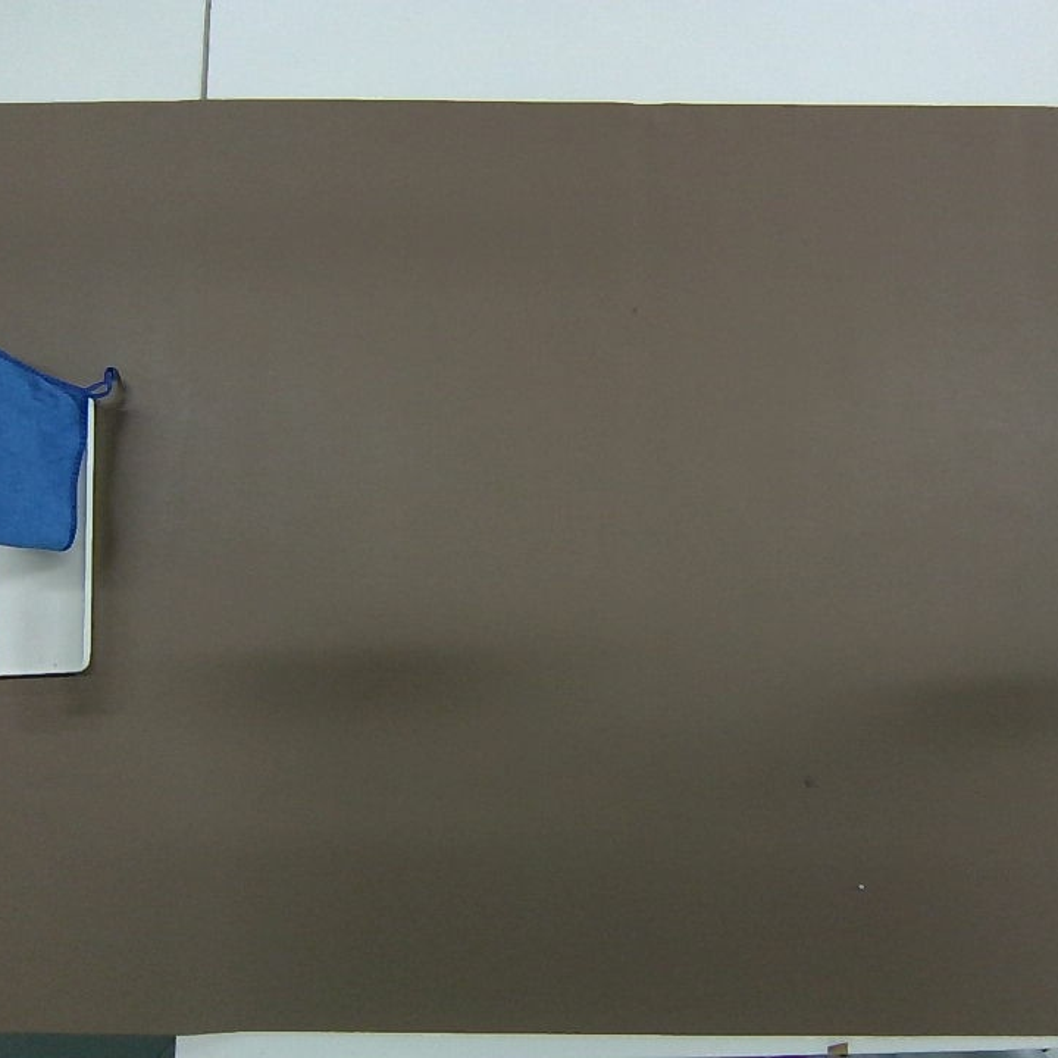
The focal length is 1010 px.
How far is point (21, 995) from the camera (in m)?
0.809
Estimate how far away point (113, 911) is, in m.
0.813
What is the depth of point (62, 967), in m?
0.811
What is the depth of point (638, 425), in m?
0.870
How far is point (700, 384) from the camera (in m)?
0.874
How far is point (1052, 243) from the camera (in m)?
0.883
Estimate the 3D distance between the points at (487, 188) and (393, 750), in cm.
49.2
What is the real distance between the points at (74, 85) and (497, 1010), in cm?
88.8
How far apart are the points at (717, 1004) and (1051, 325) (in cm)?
63.9
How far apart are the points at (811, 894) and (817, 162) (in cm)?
62.6
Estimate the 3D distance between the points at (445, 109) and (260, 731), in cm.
56.3
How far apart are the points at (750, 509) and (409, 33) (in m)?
0.531
